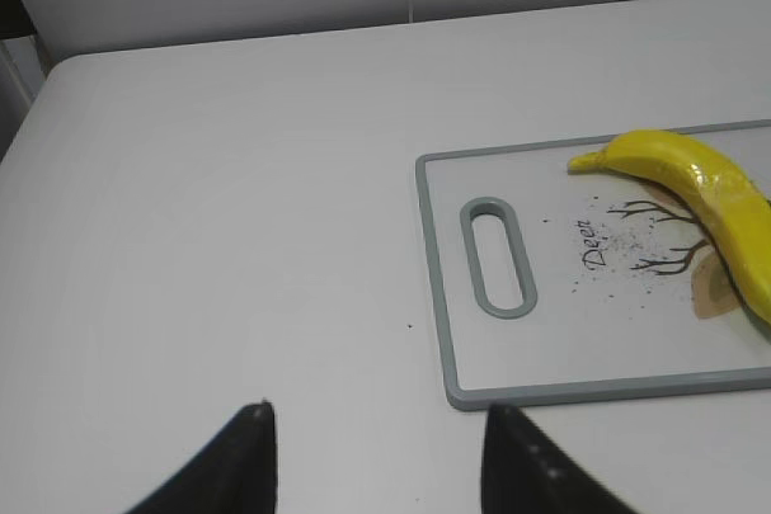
how much further does the gripper need to advance to be level with the banana
(A) 126.1 cm
(B) 31.0 cm
(C) 62.5 cm

(B)

The banana, left or right of the fingertips, and how much?
(A) 22.5 cm right
(B) 22.5 cm left

(A)

